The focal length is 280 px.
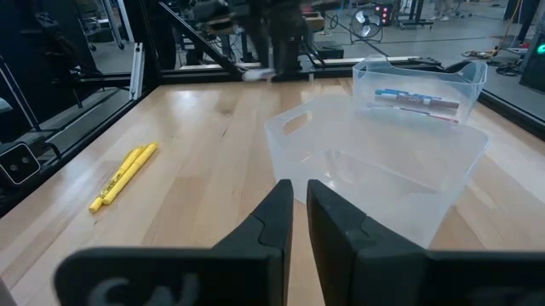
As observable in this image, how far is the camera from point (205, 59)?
0.798 m

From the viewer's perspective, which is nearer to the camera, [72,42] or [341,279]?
[341,279]

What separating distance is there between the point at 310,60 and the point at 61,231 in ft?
2.135

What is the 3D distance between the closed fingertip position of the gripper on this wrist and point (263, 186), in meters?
0.243

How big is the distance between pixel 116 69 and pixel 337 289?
0.963 m

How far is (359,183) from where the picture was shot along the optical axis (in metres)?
0.344

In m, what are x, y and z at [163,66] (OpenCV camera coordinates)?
(-0.313, -0.245, 0.781)

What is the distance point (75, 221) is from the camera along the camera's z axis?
0.308 metres

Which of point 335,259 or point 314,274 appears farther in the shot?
point 314,274

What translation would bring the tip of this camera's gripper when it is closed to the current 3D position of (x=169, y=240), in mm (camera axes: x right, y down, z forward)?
(-115, 71, 169)

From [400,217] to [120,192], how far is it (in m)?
0.331

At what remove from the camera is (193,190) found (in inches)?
13.69

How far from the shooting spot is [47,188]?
0.365 meters

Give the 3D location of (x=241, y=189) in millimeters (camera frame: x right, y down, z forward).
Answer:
(-39, 47, 345)

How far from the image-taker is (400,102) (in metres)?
0.481

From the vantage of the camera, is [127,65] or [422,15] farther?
[422,15]

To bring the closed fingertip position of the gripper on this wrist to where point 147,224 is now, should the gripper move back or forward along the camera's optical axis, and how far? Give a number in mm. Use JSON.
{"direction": "forward", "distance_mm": 190}

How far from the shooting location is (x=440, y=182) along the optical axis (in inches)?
13.07

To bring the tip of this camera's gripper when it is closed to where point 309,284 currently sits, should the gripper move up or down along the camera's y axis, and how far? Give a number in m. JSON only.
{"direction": "down", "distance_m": 0.093}

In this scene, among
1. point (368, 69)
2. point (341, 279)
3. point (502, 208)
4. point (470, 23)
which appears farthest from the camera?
point (470, 23)

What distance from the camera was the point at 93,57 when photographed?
82.7cm

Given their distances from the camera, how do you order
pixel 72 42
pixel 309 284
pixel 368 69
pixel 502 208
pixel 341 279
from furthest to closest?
pixel 72 42 → pixel 368 69 → pixel 502 208 → pixel 309 284 → pixel 341 279

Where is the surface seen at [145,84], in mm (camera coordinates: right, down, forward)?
(-353, -188, 758)

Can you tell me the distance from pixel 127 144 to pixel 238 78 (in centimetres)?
38.1

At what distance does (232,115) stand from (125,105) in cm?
27.2

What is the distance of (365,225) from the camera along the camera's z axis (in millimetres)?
69

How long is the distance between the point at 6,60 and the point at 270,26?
2.177 ft
